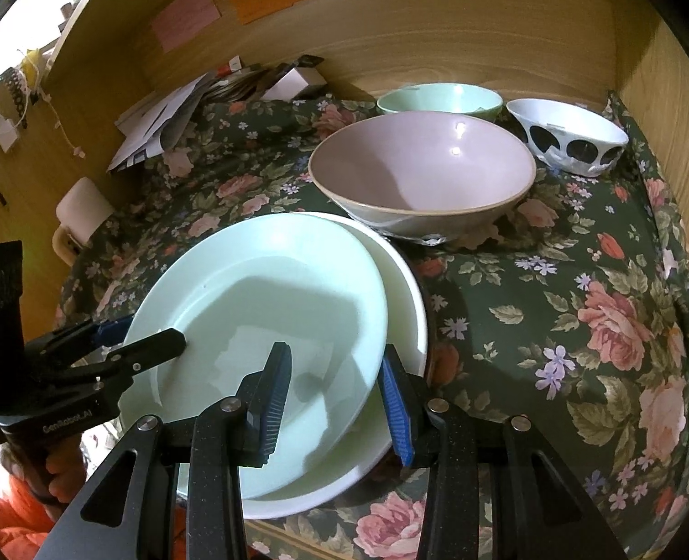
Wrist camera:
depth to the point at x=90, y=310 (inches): 11
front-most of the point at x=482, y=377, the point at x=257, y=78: point at x=482, y=377
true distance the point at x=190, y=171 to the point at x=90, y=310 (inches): 10
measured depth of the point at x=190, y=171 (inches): 14
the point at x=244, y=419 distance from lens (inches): 3
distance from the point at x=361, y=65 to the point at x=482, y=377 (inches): 16
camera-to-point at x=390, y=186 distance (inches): 9
